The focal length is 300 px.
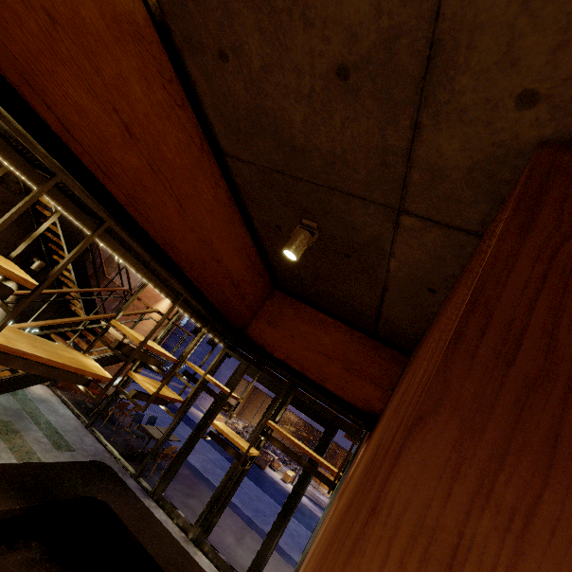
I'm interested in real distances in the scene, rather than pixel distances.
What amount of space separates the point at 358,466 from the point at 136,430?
26.6ft

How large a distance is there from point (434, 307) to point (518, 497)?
2028 millimetres

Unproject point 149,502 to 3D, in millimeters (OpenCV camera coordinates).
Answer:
(-3005, 4746, 6567)

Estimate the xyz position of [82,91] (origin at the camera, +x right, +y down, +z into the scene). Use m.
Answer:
(-1.08, -1.03, 1.61)

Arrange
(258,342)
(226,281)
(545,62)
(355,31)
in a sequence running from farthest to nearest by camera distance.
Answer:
1. (258,342)
2. (226,281)
3. (355,31)
4. (545,62)

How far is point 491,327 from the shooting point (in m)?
0.89

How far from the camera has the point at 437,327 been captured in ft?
5.23

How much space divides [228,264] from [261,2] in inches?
89.6

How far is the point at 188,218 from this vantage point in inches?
102

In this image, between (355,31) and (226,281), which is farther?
(226,281)

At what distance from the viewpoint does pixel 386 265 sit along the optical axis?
247 centimetres

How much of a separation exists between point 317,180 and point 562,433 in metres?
1.81

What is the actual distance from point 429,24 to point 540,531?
154 cm

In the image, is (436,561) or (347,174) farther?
(347,174)

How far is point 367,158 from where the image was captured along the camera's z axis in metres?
1.73

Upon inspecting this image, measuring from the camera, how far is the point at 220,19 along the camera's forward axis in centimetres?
155

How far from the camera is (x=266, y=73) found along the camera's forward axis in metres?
1.65

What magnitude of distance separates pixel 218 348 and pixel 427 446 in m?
27.3

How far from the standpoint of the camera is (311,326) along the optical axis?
414 centimetres

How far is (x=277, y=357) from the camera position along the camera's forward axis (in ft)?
13.2

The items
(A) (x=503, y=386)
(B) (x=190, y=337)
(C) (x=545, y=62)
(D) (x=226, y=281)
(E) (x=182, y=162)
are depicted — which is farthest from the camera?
(B) (x=190, y=337)

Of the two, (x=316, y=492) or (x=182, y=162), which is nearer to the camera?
(x=182, y=162)

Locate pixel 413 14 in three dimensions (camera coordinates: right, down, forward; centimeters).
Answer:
(46, -97, 110)
